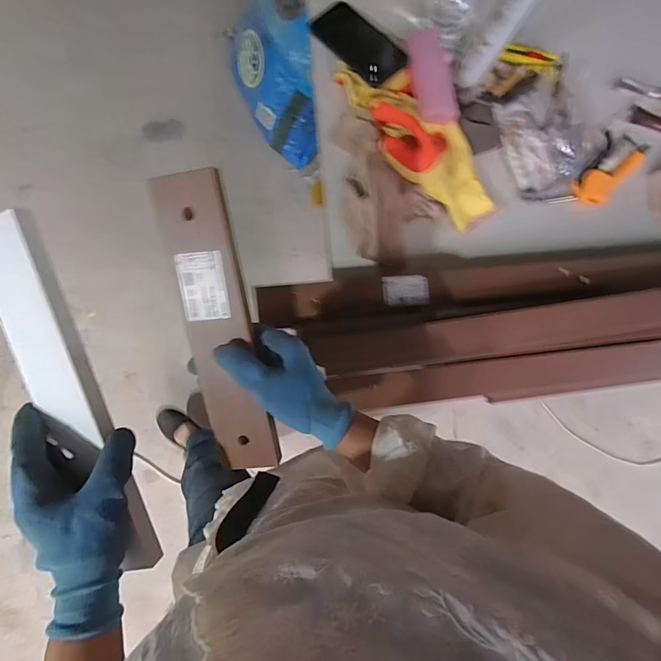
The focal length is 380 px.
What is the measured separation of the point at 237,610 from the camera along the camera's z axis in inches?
9.18

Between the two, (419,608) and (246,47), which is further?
(246,47)

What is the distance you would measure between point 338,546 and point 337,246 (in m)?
0.453

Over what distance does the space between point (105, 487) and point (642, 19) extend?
1237mm

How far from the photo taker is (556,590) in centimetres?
18.6

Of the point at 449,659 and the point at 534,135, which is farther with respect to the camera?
the point at 534,135

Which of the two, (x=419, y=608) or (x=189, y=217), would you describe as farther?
(x=189, y=217)

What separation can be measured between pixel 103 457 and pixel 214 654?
0.191m

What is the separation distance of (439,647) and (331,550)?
0.088 meters

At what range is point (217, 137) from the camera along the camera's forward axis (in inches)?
58.80

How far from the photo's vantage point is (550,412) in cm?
153.8

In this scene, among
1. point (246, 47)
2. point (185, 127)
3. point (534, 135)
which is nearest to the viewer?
point (534, 135)

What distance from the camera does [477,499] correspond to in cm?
33.5

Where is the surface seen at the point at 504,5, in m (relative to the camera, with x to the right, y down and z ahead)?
(0.231, -0.433, 0.503)

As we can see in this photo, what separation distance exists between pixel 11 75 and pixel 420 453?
7.020ft

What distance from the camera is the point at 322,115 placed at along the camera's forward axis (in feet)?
2.028

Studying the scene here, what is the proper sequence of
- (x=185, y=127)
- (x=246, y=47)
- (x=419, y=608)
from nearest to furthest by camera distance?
1. (x=419, y=608)
2. (x=246, y=47)
3. (x=185, y=127)

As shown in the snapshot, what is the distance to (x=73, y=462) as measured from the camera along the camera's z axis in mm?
343

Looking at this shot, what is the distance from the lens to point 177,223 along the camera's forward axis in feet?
1.074

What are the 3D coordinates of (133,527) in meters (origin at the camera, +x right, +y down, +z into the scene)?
(-0.183, 0.183, 0.351)

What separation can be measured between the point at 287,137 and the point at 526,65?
0.872 metres

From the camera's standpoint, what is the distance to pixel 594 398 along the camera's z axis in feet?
5.272

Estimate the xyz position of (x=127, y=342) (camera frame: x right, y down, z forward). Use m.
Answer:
(-0.749, 0.046, 1.396)
